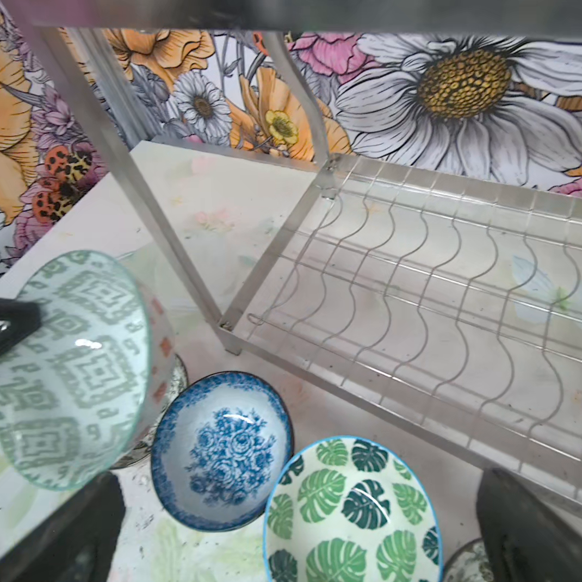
- A person stands in front of the camera, facing it. Which of their hands, left or right, is farther from the rack located at 464,302?
- right
- Within the frame, could more equal-width items be lined up side by side to the left of the rack located at 464,302 than to its right?
- yes
- Were the green diamond-patterned bowl located at 79,383 exchanged with an item placed at the very middle of the picture, in which direction, right or left, would the item be carried?
- left
